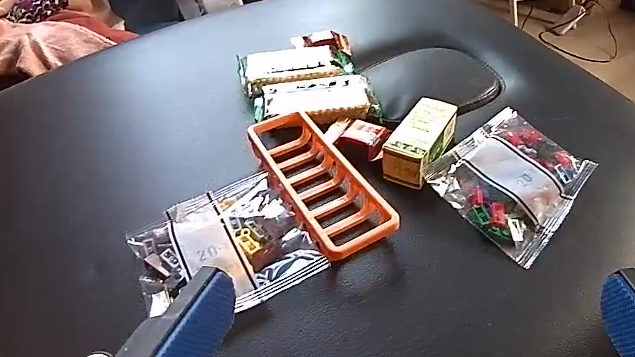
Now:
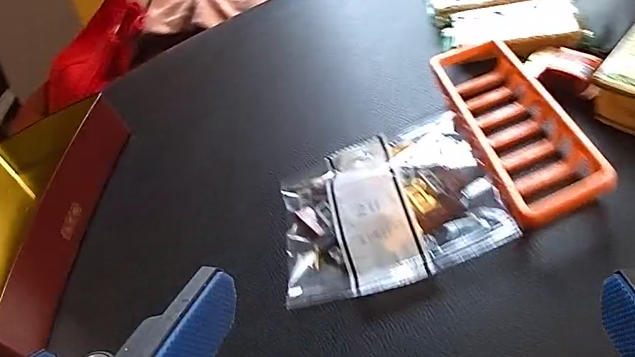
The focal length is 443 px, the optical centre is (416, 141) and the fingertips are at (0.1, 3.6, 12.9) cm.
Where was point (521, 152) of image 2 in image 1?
[324, 204]
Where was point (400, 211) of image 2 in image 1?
[233, 254]
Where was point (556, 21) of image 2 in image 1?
[350, 96]
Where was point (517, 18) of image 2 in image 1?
[317, 93]
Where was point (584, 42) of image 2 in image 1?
[373, 115]
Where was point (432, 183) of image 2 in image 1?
[256, 230]
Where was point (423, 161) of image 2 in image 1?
[247, 213]
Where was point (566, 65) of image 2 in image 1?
[359, 134]
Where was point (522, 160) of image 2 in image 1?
[326, 210]
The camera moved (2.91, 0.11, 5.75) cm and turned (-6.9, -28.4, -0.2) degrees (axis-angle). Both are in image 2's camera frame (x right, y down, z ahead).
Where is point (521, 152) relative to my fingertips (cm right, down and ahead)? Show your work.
Match in image 1: (324, 204)
Lens distortion: too large to triangulate
Depth by eye ≈ 23.2 cm
Right of the camera = (x − centre x) × depth ÷ focal length = (521 − 416) × 23.2 ÷ 443 = 5.5 cm
Down from the camera = (y − centre y) × depth ÷ focal length = (152 − 141) × 23.2 ÷ 443 = 0.6 cm
From the fingertips = (right, down, depth) − fingertips = (5.5, 0.6, 23.2) − (0.1, 3.6, 12.9) = (5.4, -3.0, 10.3) cm
Would the fingertips close on that exact spot? no
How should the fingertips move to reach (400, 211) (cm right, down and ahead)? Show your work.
Match in image 1: (233, 254)
Lens distortion: too large to triangulate
Depth by eye ≈ 21.8 cm
Right of the camera = (x − centre x) × depth ÷ focal length = (400 − 416) × 21.8 ÷ 443 = -0.8 cm
Down from the camera = (y − centre y) × depth ÷ focal length = (211 − 141) × 21.8 ÷ 443 = 3.4 cm
From the fingertips = (right, down, depth) − fingertips = (-0.8, 3.4, 21.8) − (0.1, 3.6, 12.9) = (-0.9, -0.2, 8.9) cm
Would the fingertips close on that exact spot? no
